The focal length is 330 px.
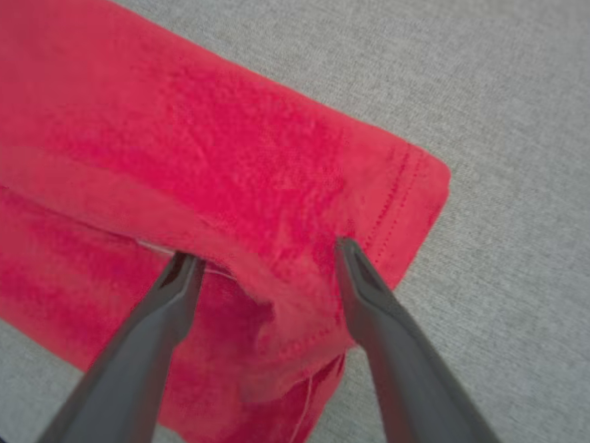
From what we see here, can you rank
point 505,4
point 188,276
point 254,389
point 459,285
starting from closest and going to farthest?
point 188,276, point 254,389, point 459,285, point 505,4

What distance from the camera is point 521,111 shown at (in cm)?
16.0

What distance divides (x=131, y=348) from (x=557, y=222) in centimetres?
17.1

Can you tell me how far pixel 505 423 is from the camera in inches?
5.31

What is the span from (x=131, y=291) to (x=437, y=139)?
5.78 inches

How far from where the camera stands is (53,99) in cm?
13.3

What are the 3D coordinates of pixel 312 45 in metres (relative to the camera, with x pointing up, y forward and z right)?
(0.084, 0.155, 0.008)

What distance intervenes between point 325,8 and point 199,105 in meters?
0.08

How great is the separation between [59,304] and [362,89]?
161 mm

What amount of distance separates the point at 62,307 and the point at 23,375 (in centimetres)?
3.7

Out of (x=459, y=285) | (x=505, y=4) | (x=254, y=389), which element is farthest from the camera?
(x=505, y=4)

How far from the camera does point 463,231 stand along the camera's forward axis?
5.70 inches

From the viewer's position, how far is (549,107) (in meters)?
0.16

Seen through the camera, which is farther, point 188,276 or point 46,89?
point 46,89

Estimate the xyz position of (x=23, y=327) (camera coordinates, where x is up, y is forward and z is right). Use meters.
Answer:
(-0.045, 0.123, -0.113)

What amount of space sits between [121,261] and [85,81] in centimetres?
8.4

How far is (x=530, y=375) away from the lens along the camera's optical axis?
0.453 ft

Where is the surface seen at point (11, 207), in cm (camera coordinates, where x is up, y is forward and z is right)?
(0.6, 12.6, -12.3)

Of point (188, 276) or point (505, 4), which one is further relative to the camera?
point (505, 4)

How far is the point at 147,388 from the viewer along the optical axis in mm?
62

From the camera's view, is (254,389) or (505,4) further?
(505,4)

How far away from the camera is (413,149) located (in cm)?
13.5

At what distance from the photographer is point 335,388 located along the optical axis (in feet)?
0.41
